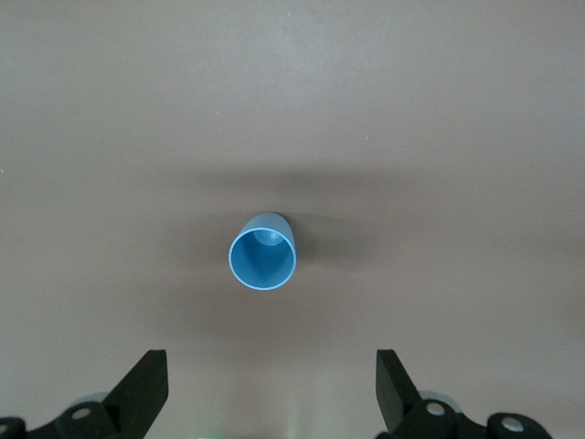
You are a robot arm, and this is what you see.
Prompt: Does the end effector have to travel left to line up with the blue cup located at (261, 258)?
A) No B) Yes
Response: B

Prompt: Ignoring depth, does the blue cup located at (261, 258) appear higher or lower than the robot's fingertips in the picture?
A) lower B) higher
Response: B

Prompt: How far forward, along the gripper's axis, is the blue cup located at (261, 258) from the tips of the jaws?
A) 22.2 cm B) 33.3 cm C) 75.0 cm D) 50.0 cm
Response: B

